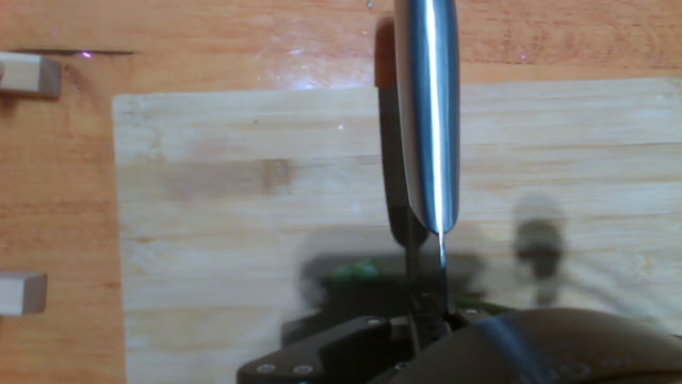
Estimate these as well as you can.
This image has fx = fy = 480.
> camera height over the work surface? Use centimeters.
Approximately 27.2 centimetres.
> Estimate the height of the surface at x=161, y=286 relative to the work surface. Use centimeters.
Approximately 1.6 centimetres.
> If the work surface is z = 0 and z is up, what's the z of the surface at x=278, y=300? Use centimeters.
Approximately 1.6 centimetres.
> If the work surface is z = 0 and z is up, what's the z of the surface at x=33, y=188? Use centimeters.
Approximately 0.0 centimetres.
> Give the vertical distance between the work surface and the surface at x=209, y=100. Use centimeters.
Approximately 1.6 centimetres.
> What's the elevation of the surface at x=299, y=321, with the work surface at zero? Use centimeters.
Approximately 1.6 centimetres.
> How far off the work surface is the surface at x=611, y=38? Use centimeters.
Approximately 0.0 centimetres.
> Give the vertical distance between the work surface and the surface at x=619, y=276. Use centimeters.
Approximately 1.5 centimetres.
